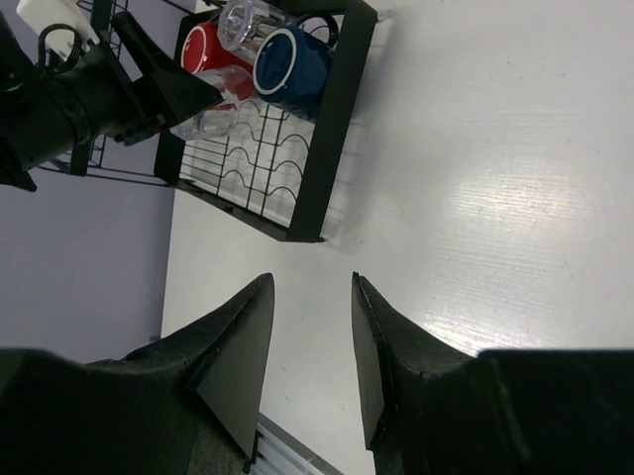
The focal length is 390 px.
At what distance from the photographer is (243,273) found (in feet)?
2.033

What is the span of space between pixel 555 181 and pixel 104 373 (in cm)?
35.9

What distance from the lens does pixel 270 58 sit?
1.378ft

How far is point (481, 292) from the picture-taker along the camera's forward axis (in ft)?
1.183

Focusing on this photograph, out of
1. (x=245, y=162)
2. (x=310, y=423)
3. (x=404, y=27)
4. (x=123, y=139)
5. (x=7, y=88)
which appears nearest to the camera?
(x=7, y=88)

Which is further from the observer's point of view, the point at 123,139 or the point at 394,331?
the point at 123,139

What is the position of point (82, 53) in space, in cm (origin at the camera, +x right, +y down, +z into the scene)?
(-21.0, -15.7, 33.3)

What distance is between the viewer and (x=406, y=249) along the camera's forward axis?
1.373 ft

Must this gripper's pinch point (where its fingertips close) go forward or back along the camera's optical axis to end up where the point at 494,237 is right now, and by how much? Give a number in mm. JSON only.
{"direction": "forward", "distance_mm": 206}

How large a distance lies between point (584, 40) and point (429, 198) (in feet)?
0.597

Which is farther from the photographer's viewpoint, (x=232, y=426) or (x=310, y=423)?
(x=310, y=423)

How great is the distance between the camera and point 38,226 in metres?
0.672

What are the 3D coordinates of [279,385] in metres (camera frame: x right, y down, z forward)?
(-0.064, 0.213, 0.550)

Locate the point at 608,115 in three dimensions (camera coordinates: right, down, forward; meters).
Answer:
(0.220, -0.093, 0.299)

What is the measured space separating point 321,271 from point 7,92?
35.2 cm

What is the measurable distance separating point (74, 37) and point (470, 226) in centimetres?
38.8

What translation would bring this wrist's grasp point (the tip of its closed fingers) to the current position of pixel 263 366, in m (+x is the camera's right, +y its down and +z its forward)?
(-0.015, 0.024, -0.024)

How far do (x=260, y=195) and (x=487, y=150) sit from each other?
1.046 ft

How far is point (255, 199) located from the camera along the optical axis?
1.873 feet

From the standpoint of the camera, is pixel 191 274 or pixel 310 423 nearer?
pixel 310 423

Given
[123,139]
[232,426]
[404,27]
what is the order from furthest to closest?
[404,27]
[123,139]
[232,426]

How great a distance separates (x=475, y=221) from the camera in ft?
1.207

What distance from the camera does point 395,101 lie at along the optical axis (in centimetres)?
43.6

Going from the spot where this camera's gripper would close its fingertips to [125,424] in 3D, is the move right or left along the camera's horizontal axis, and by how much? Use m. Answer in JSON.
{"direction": "left", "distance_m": 0.020}

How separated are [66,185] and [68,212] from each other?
0.049 metres

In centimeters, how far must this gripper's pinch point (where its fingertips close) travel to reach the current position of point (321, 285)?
35.7

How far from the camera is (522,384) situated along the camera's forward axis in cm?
3.2
